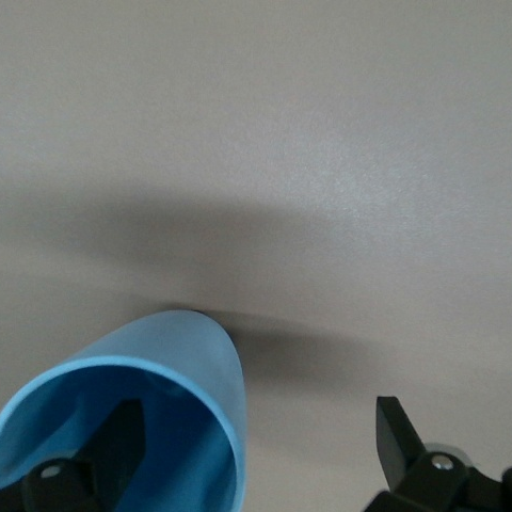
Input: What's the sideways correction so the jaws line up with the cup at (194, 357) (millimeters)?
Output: 22 left
